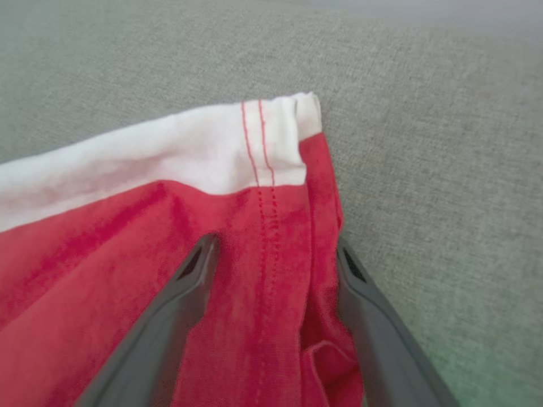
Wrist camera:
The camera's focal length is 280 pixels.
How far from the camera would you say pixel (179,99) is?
roughly 149 millimetres
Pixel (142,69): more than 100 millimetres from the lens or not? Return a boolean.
true
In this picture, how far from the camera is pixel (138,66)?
roughly 165 millimetres
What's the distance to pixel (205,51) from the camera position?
roughly 158 millimetres
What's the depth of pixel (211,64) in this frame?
roughly 154 millimetres
